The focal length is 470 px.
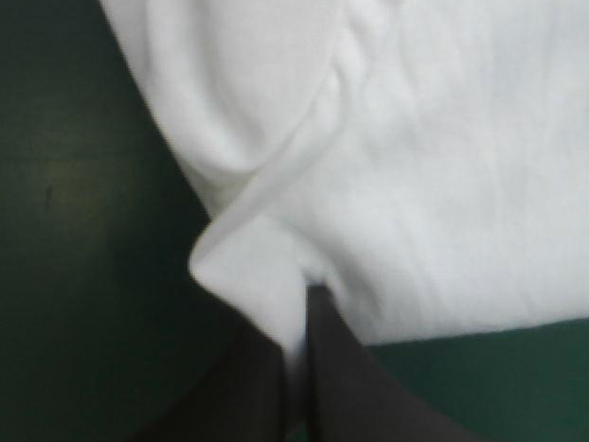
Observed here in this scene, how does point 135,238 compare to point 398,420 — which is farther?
point 135,238

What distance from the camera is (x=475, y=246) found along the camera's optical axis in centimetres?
11.8

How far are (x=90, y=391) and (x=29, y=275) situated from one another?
3.3cm

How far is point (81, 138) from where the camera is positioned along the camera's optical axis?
0.098 m

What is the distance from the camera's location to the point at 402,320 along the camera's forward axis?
0.384 feet

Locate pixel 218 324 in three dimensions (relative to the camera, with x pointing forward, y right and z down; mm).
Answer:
(114, -18, 25)

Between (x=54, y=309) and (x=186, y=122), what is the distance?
5.6 centimetres

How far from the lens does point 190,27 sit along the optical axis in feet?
0.293

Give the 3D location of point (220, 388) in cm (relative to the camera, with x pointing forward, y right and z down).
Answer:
(7.5, -1.2, 2.6)

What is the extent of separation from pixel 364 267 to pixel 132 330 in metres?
0.057

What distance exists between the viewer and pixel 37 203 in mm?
103

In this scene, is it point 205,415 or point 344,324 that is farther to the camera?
point 344,324

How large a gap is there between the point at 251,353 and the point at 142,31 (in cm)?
6.4

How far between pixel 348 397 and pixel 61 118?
0.255 ft

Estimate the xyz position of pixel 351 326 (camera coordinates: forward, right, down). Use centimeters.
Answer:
(11.8, 1.4, 2.6)

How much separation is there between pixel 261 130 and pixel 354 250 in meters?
0.035

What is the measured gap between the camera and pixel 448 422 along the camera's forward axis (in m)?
0.065

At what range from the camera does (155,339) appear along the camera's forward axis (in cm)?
11.5

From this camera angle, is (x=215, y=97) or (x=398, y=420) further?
(x=215, y=97)

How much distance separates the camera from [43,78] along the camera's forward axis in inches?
3.69

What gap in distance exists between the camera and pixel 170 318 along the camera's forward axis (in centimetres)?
11.3
